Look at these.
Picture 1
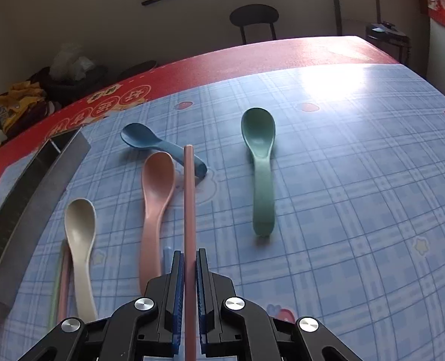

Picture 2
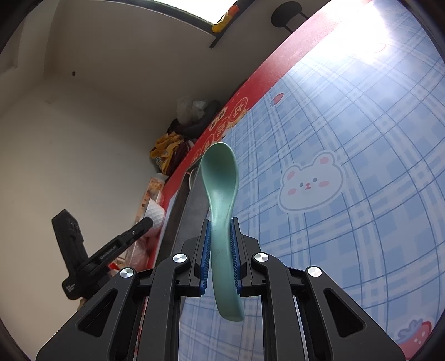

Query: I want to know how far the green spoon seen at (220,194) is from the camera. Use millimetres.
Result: Relative to the camera, the green spoon seen at (220,194) sits at a depth of 139 mm.
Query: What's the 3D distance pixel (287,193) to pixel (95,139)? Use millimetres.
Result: Pixel (287,193) and pixel (95,139) sit about 1268 mm from each other.
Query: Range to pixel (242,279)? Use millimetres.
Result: Pixel (242,279) sits 70 mm from the camera.
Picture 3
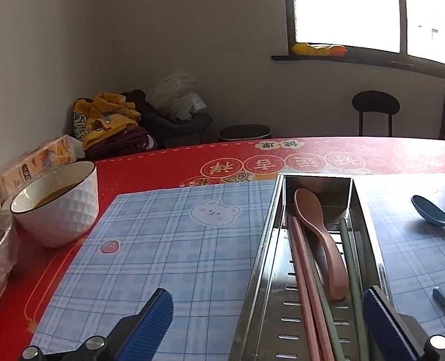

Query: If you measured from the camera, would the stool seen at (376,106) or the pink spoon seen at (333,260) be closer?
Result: In the depth comparison of the stool seen at (376,106) and the pink spoon seen at (333,260), the closer one is the pink spoon.
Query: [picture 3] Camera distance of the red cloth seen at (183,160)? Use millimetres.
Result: Relative to the camera, the red cloth seen at (183,160) sits at a depth of 511 mm.
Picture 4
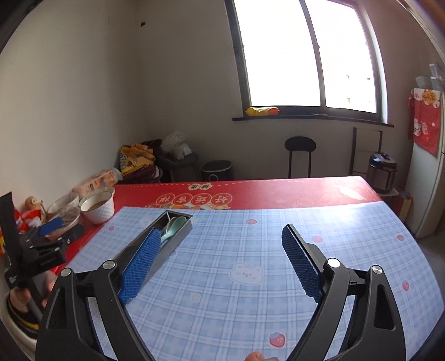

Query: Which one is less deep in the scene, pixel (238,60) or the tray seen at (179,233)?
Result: Of the tray seen at (179,233) and pixel (238,60), the one nearer the lens is the tray seen at (179,233).
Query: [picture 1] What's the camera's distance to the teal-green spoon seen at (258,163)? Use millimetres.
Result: In camera coordinates, the teal-green spoon seen at (258,163) has a depth of 201 mm.
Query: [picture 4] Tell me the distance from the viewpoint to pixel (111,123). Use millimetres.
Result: The z-distance from the camera to pixel (111,123) is 985 mm.
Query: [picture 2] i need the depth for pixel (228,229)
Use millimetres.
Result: From where the picture was taken, pixel (228,229) is about 114 mm away.
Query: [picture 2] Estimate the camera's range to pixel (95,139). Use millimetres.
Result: The camera's distance to pixel (95,139) comes out to 950 mm.
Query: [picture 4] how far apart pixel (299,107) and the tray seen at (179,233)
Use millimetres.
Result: The direct distance between pixel (299,107) and the tray seen at (179,233) works out to 1352 mm.
